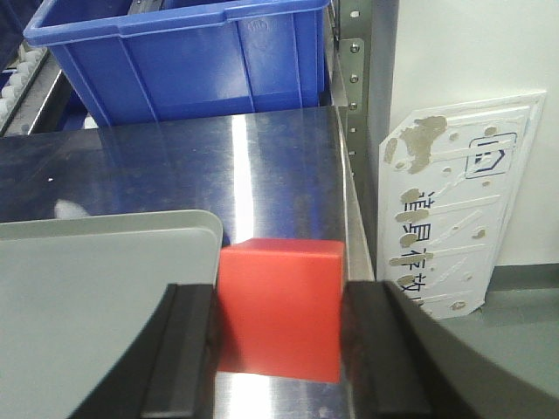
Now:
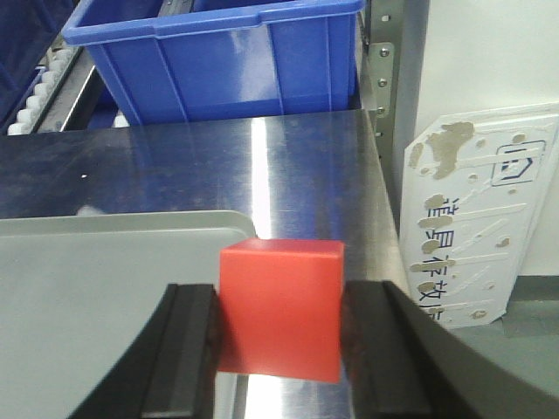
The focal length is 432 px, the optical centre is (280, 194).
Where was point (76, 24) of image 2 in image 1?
[38, 25]
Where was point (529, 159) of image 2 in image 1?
[501, 151]
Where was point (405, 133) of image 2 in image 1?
[380, 128]
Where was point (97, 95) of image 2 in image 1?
[66, 96]
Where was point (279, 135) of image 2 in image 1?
[250, 133]
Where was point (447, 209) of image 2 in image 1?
[423, 202]
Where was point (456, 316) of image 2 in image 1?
[436, 308]
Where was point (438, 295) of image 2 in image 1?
[418, 288]
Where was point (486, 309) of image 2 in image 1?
[466, 300]
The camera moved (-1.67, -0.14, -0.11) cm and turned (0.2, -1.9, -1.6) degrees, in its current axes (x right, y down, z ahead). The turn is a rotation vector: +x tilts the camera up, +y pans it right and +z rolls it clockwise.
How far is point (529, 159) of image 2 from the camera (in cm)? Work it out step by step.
Same point in image 1: (501, 151)
Lens distortion: small
Without the rotation = (501, 151) rotated by (-0.2, 1.9, 1.6) degrees = (520, 158)
Shift in x = 520 - 529 = -9 px, too small to triangulate
Depth by eye: about 87.9 cm
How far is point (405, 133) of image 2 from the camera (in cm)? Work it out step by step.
Same point in image 1: (380, 128)
Lens distortion: small
Without the rotation = (380, 128) rotated by (-0.2, 1.9, 1.6) degrees = (397, 132)
Shift in x = 397 - 405 = -8 px, too small to triangulate
Depth by eye: about 86.2 cm
